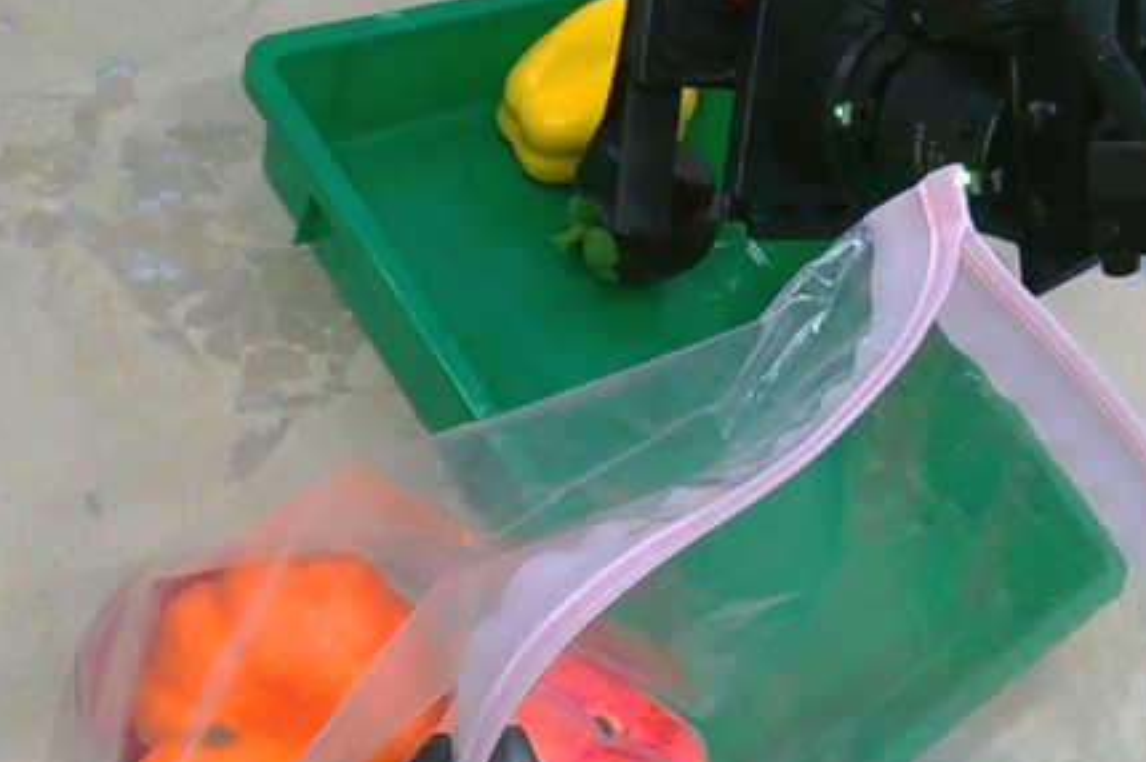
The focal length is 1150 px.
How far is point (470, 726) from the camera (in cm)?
13.2
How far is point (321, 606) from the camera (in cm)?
28.3
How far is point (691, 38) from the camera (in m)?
0.386
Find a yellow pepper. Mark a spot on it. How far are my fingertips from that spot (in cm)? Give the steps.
Where the fingertips would meet: pixel (478, 744), depth ≈ 14.8 cm
Yellow pepper: pixel (558, 81), depth ≈ 51.0 cm
Ahead = object depth - fingertip depth = 51.0 - 14.8 = 36.2 cm
Right of the fingertips ≈ 1.6 cm
Down from the fingertips ≈ -23.6 cm
Total distance = √(ahead² + right² + down²) = √(36.2² + 1.6² + (-23.6)²) = 43.2 cm
